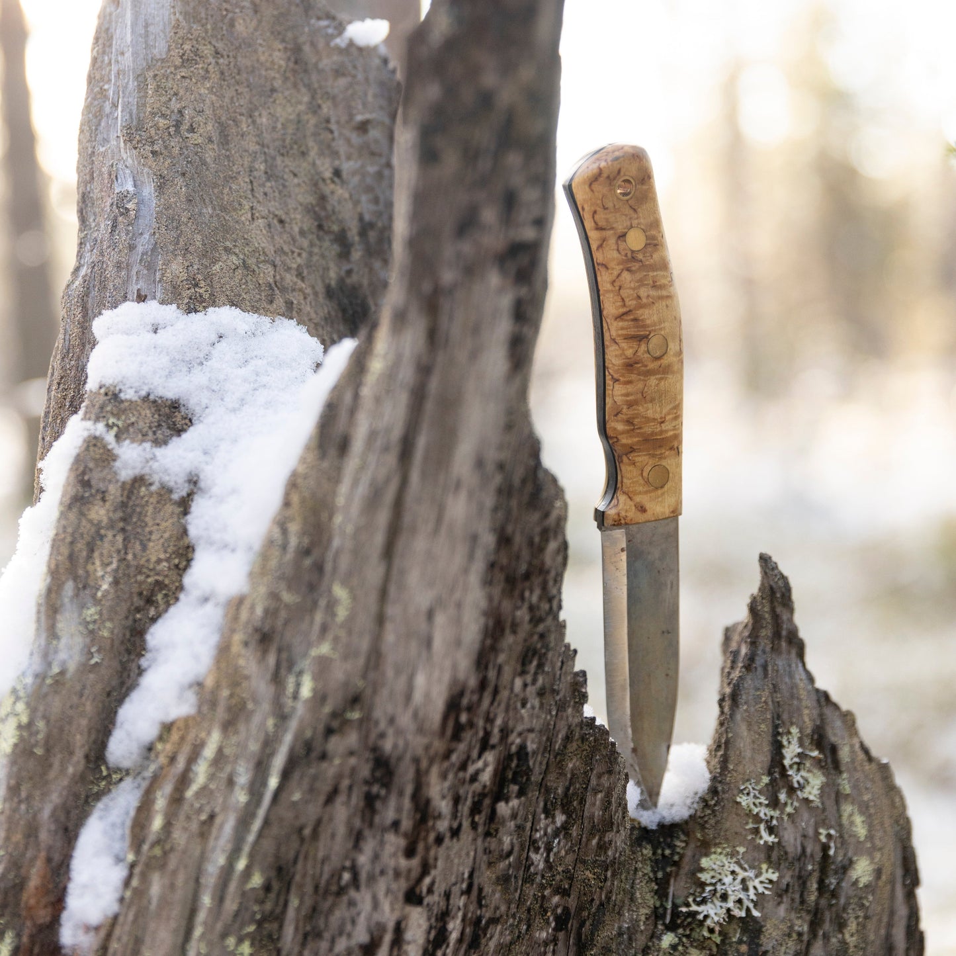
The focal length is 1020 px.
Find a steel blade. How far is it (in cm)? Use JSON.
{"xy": [642, 644], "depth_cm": 33.3}
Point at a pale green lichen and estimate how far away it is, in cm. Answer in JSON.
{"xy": [728, 889], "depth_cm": 30.0}
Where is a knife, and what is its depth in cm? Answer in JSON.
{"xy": [636, 446], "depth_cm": 31.6}
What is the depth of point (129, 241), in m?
0.31
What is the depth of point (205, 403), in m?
0.29
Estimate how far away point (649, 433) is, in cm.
31.4
